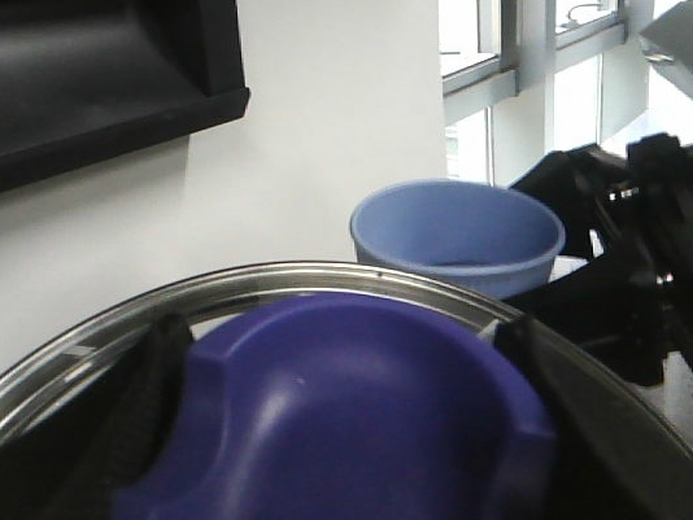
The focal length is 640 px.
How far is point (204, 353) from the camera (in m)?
0.09
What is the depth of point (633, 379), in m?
0.24
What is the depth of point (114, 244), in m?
0.49
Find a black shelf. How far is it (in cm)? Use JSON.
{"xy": [73, 68], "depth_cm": 40.3}
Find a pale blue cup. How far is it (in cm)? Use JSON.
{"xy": [454, 237], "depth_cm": 30.8}
